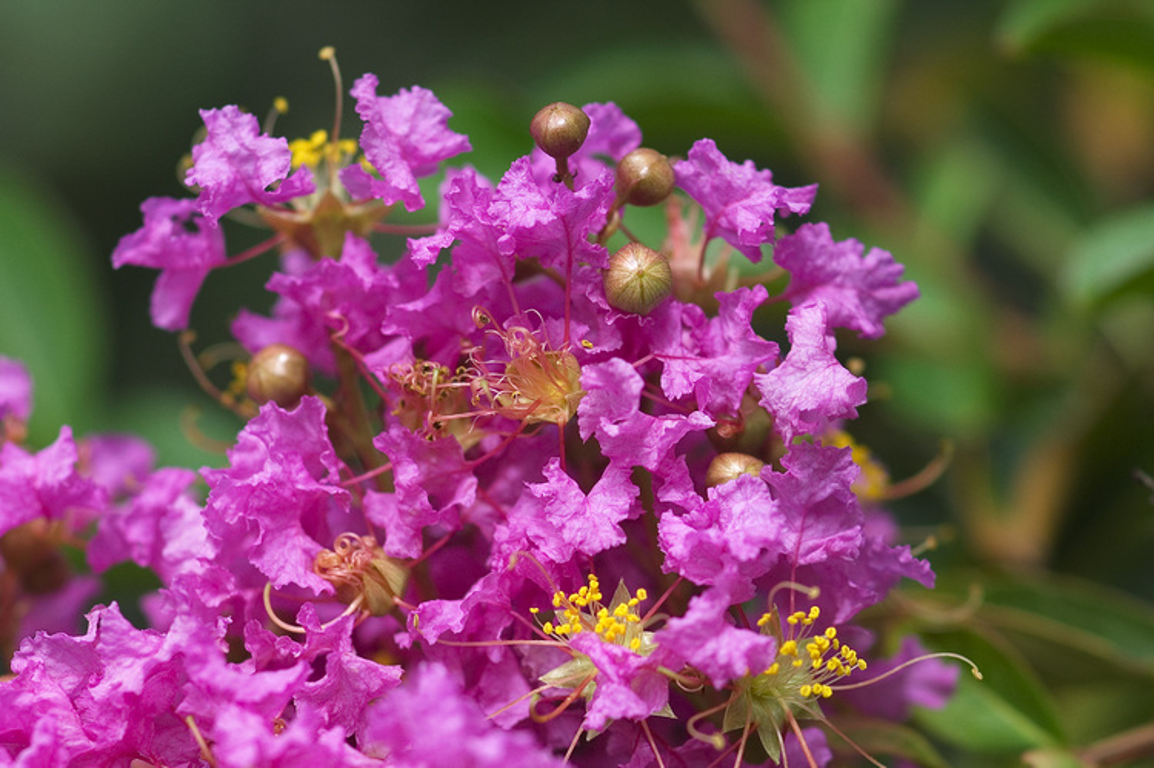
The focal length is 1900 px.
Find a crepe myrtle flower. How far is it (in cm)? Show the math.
Location: (288, 186)
Edges: (116, 267), (448, 113)
Span in the image = √((448 − 116)² + (267 − 113)²) = 366 px
Physical span ≈ 4.2 cm
Distance = focal length × physical span / span in the image = 1900 × 4.2 / 366 = 21.8 cm
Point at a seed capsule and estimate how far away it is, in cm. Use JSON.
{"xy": [637, 279], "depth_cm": 19.9}
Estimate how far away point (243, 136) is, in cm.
21.1
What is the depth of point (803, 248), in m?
0.214
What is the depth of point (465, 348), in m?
0.209
